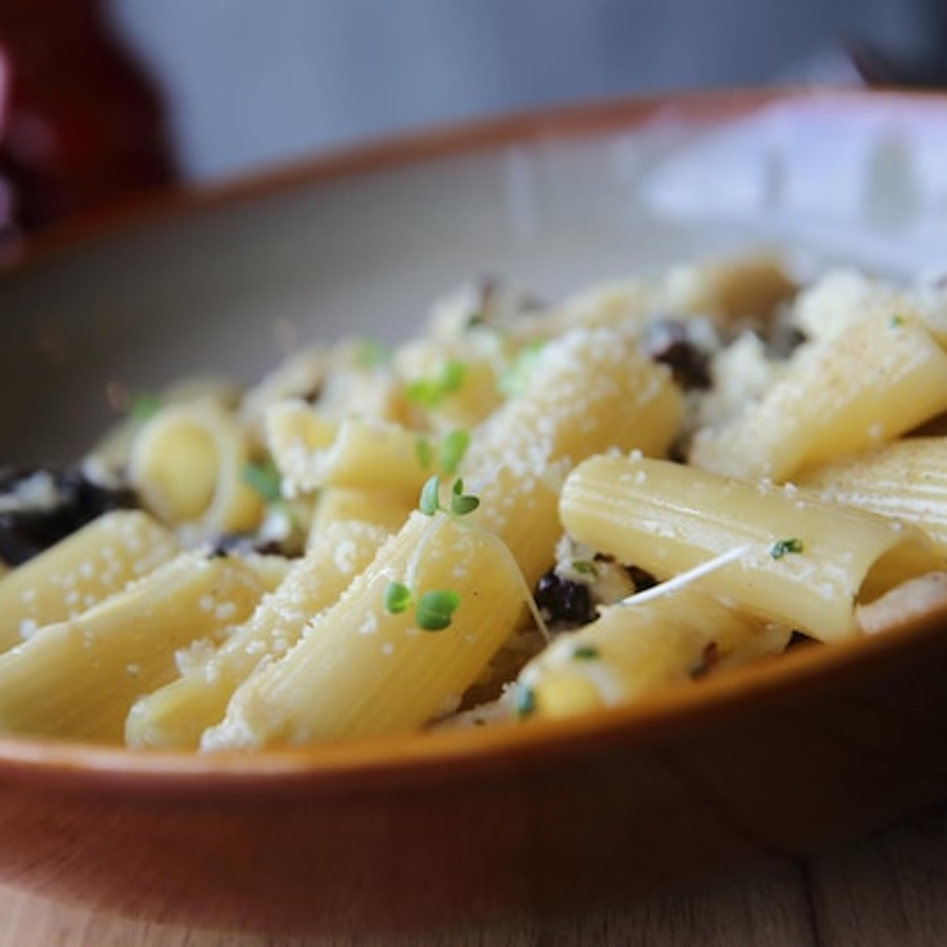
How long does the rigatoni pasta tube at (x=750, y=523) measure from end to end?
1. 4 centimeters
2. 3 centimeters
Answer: 1
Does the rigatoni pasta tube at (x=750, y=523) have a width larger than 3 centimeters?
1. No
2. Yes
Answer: 1
